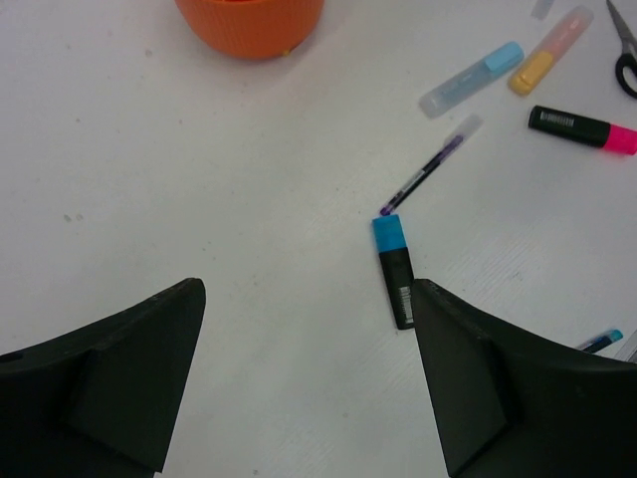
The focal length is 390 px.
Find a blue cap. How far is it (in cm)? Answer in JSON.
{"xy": [388, 229], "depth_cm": 35.8}
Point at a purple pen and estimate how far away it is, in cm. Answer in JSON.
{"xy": [472, 123], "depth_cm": 38.9}
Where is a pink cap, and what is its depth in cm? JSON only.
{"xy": [620, 133], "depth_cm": 37.4}
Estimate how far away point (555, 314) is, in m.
0.36
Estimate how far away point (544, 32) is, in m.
0.41
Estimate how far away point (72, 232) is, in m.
0.37
